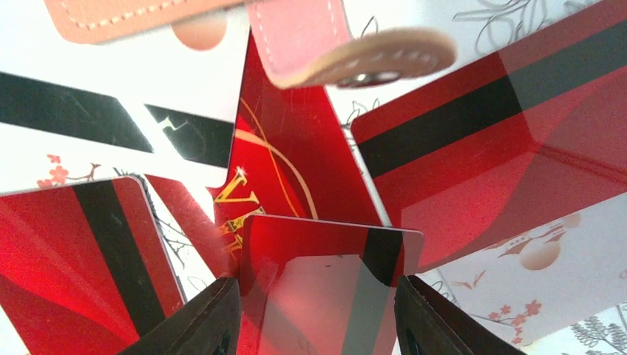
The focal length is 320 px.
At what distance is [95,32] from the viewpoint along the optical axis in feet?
0.231

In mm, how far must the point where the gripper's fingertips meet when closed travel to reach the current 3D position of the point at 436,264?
37

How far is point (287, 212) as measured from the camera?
0.091m

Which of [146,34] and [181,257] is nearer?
[146,34]

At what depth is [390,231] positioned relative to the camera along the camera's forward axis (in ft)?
0.310

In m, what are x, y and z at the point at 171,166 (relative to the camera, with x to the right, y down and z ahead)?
(-0.039, -0.004, 0.085)

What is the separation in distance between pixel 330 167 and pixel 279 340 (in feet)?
0.212

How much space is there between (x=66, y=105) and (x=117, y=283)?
5.4 centimetres

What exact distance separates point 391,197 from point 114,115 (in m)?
0.077

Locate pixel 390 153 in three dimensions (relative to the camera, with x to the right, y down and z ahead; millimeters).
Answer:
(21, -7, 86)

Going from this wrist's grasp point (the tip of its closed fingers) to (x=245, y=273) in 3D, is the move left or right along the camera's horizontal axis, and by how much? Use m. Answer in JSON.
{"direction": "left", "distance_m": 0.023}

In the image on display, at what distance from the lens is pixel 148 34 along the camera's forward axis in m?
0.073

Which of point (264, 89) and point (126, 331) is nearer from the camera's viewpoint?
point (264, 89)

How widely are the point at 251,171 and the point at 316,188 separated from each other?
18mm

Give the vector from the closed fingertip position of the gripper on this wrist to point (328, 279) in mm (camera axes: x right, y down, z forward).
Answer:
(2, -3, 5)

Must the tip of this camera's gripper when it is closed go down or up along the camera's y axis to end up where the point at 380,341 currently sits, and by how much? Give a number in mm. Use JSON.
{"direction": "down", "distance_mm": 22}

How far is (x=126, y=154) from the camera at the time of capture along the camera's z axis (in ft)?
0.275

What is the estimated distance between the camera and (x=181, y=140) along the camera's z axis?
0.083m

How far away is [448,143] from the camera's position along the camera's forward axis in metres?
0.086

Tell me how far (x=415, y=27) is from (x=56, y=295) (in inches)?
5.10

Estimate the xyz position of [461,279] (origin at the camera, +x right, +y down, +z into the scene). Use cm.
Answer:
(4.8, 3.2, 10.2)

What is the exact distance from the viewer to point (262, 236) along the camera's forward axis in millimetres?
94

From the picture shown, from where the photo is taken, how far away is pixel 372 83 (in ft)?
0.261

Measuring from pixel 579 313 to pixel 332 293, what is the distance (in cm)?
8.7

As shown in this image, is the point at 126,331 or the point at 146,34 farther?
the point at 126,331
